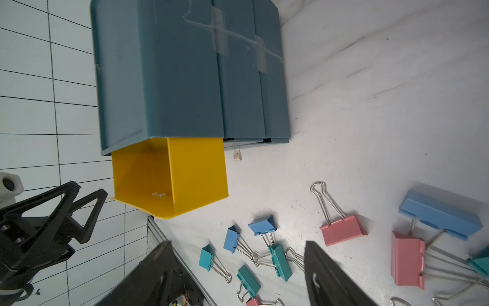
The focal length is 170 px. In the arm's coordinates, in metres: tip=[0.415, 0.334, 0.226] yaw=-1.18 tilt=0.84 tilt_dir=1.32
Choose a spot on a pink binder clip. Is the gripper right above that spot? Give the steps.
Pink binder clip: pixel (347, 228)
Going straight down, the gripper lands at: (332, 191)
Error right in the picture ≈ 0.019 m
Error up in the picture ≈ -0.043 m
Picture right, in the arm's axes = (cos(yaw), sin(yaw)) = (cos(-1.18), sin(-1.18)) = (0.381, -0.925)
Picture up, in the arm's axes = (-sin(yaw), cos(yaw)) = (0.925, 0.381)
Move = error right * picture right + error up * picture up = 0.019 * (0.381, -0.925) + (-0.043) * (0.925, 0.381) = (-0.033, -0.034) m
Goal = tip + move = (0.415, 0.334) + (-0.033, -0.034) = (0.382, 0.300) m
Length of the move = sqrt((-0.033)^2 + (-0.034)^2) = 0.047 m
Lined up (within 0.02 m)? 0.047 >= 0.02, so no
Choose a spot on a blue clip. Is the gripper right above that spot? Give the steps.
Blue clip: pixel (262, 225)
Going straight down, the gripper lands at: (332, 191)
Error right in the picture ≈ -0.115 m
Error up in the picture ≈ -0.075 m
Picture right, in the arm's axes = (cos(yaw), sin(yaw)) = (cos(-1.18), sin(-1.18)) = (0.381, -0.925)
Picture up, in the arm's axes = (-sin(yaw), cos(yaw)) = (0.925, 0.381)
Move = error right * picture right + error up * picture up = -0.115 * (0.381, -0.925) + (-0.075) * (0.925, 0.381) = (-0.113, 0.078) m
Goal = tip + move = (0.415, 0.334) + (-0.113, 0.078) = (0.302, 0.412) m
Length of the move = sqrt((-0.113)^2 + 0.078^2) = 0.137 m
Lined up (within 0.02 m)? 0.137 >= 0.02, so no
